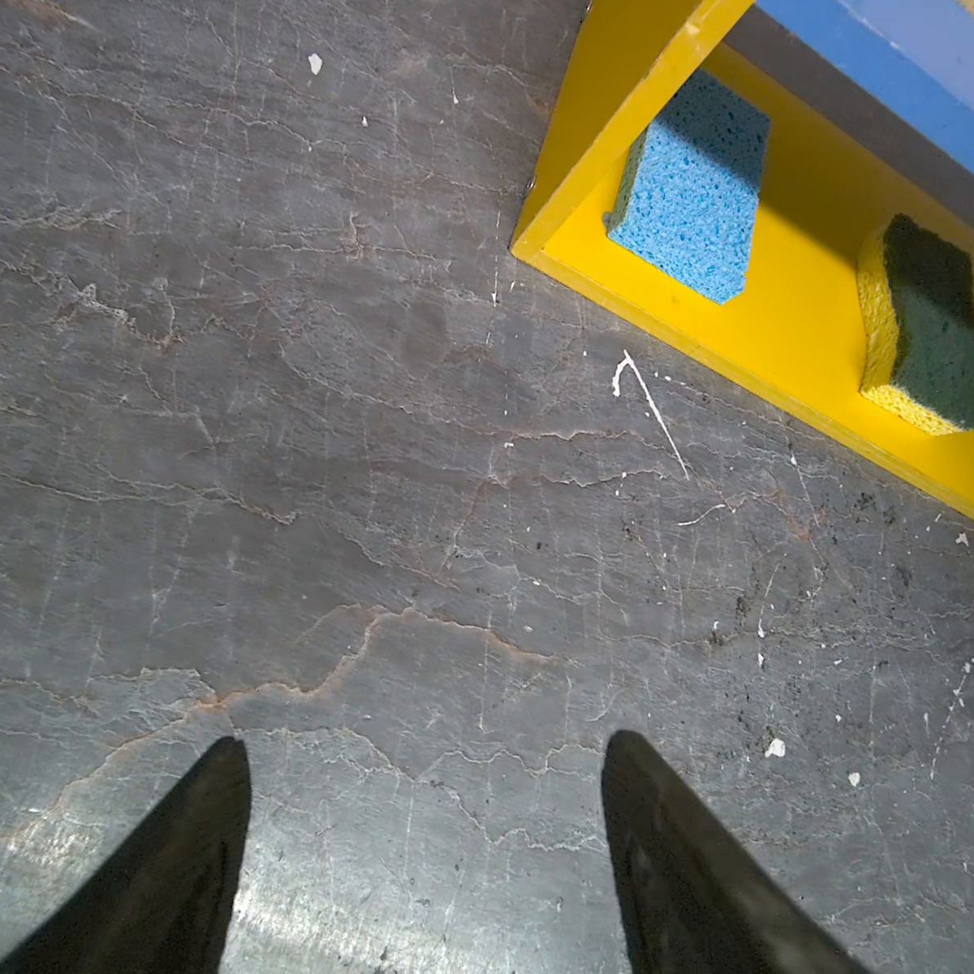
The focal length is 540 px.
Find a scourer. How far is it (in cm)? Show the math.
Position in the image: (925, 367)
Opposite edges: (919, 227), (925, 431)
Span in the image = sqrt((925 - 919)^2 + (431 - 227)^2) = 204 px
Physical span ≈ 11.7 cm
Distance from the camera = focal length * physical span / span in the image = 540 * 11.7 / 204 = 31.0 cm
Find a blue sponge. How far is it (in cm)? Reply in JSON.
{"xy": [682, 221], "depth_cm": 27.8}
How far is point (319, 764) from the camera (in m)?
0.20
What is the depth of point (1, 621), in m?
0.18
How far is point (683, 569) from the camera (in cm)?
26.6
